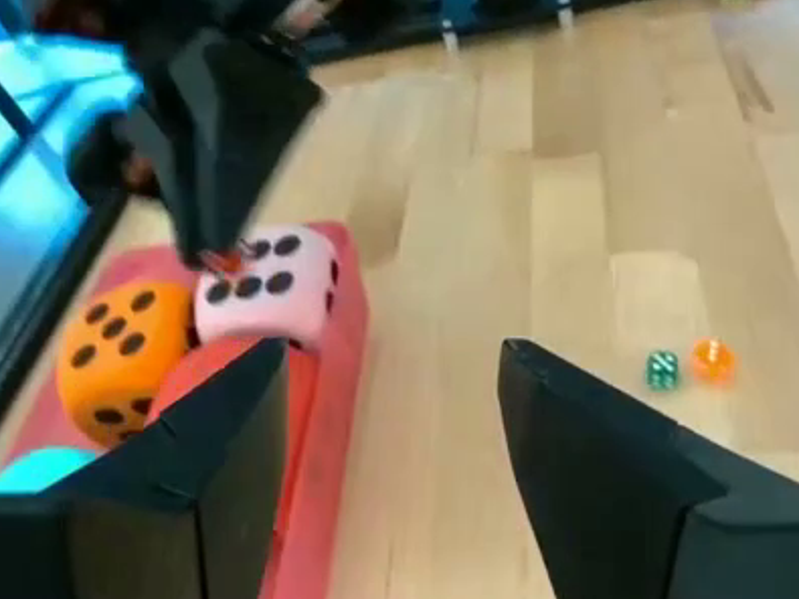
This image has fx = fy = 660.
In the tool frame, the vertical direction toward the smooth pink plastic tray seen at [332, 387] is down.
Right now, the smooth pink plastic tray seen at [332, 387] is 24.6 cm from the gripper tips.
